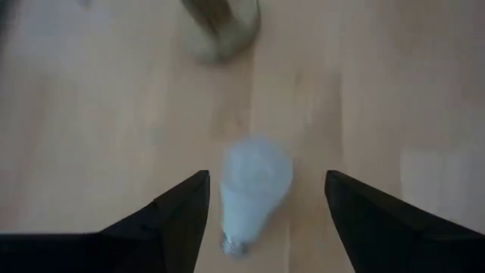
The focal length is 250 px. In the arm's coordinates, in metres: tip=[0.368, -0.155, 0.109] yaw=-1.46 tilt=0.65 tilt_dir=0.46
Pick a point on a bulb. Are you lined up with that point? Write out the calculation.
Bulb: at (258, 165)
Where the gripper would land if lowered straight down: (289, 191)
Error right in the image ≈ -0.019 m
Error up in the image ≈ 0.018 m
Image right, in the arm's axes = (cos(yaw), sin(yaw)) = (cos(-1.46), sin(-1.46)) = (0.111, -0.994)
Image up, in the arm's axes = (-sin(yaw), cos(yaw)) = (0.994, 0.111)
Move = error right × image right + error up × image up = -0.019 × (0.111, -0.994) + 0.018 × (0.994, 0.111) = (0.016, 0.021) m
Target = tip + move = (0.368, -0.155) + (0.016, 0.021) = (0.384, -0.134) m
Length of the move = √(0.016² + 0.021²) = 0.026 m
Lined up (within 0.02 m)? 0.026 ≥ 0.02, so no
